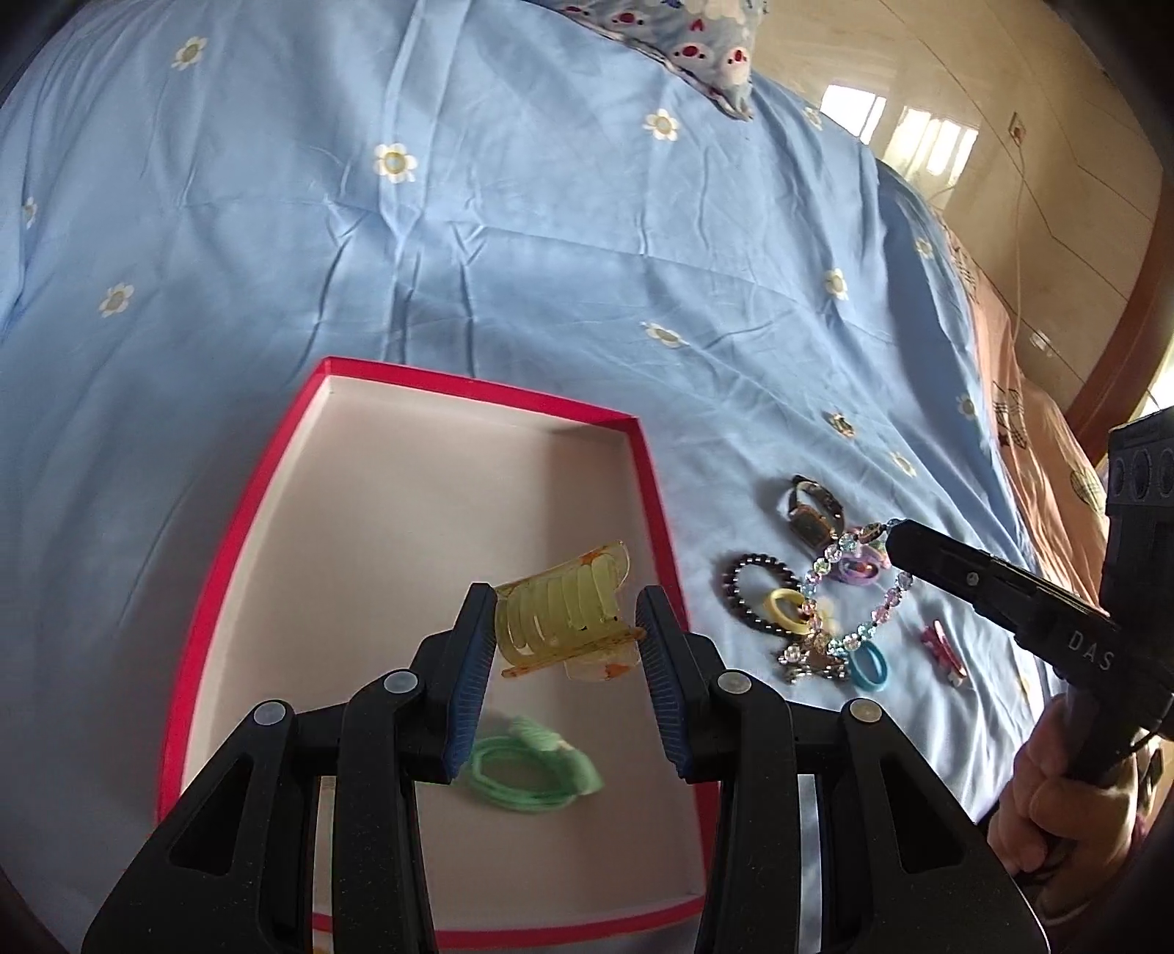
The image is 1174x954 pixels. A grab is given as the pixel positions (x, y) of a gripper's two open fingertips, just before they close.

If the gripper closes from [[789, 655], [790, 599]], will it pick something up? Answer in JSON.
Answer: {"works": true}

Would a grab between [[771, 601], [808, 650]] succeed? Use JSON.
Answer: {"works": false, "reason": "slips"}

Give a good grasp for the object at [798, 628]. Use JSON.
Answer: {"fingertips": [[787, 648], [792, 606]]}

